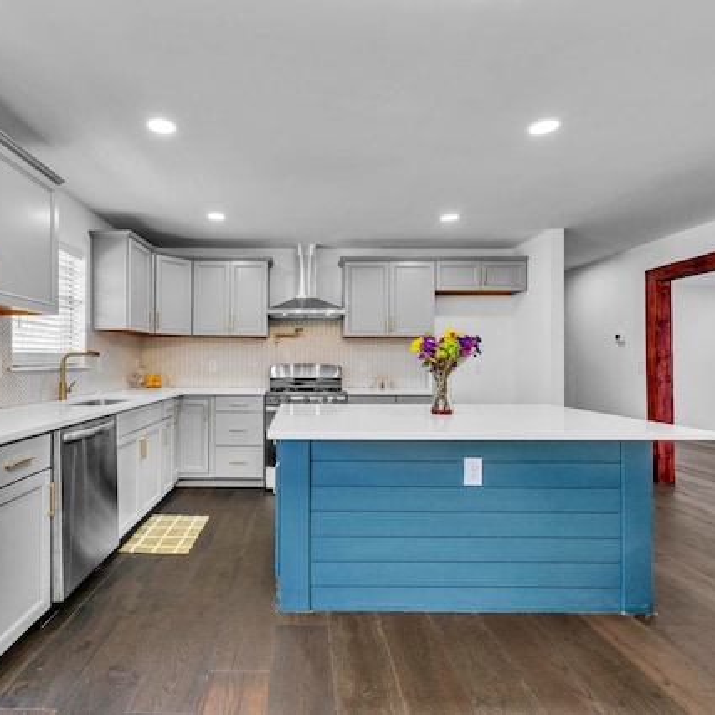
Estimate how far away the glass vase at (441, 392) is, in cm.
273.4
